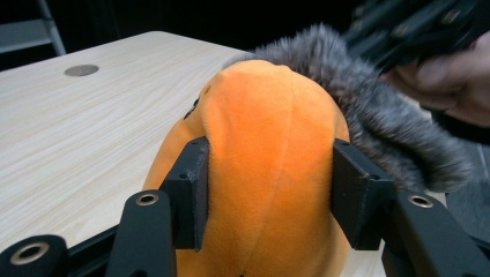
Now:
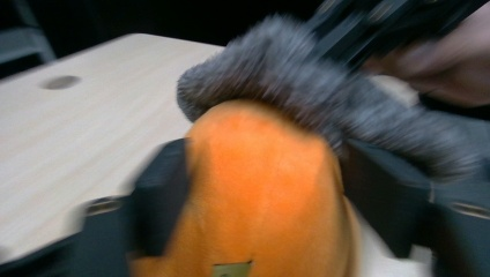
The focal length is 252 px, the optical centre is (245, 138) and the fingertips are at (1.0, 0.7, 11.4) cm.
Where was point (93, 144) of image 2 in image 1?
[112, 130]
